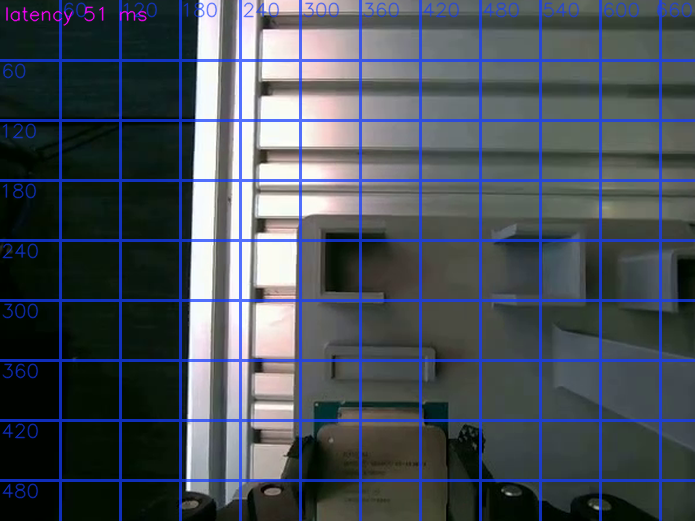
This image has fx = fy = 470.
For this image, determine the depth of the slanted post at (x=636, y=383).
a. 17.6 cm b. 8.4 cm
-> a.
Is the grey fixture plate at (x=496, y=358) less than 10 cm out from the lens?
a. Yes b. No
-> b.
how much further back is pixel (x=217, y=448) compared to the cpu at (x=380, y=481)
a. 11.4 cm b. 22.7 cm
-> a.
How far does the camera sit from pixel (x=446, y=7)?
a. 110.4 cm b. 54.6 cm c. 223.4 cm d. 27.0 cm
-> d.
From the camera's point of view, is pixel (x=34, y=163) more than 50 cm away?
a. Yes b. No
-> a.
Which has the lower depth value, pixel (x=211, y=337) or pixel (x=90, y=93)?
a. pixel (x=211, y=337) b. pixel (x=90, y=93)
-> a.
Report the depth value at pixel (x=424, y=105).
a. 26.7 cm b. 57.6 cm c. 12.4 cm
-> a.
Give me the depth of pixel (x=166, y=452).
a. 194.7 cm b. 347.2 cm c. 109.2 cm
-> c.
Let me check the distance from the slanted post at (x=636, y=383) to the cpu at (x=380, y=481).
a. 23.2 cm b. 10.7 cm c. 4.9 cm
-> b.
